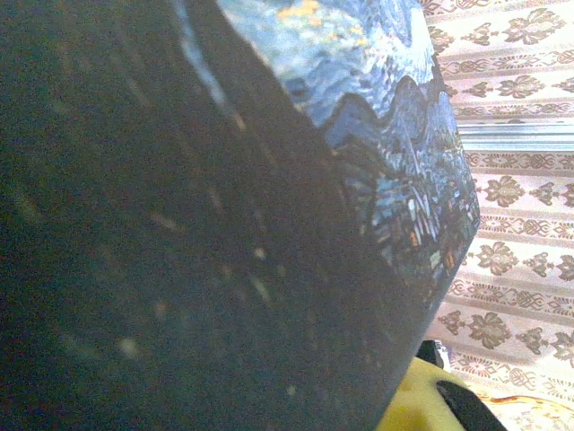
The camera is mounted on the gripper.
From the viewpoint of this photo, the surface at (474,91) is 64.4 cm away.
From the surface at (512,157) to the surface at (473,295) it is 30.3 cm.
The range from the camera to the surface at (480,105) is 68.3 cm.
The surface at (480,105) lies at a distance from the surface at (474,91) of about 5.1 cm.
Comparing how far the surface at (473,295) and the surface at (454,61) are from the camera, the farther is the surface at (473,295).
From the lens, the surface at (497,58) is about 55.7 cm away.
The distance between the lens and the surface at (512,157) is 72.9 cm.
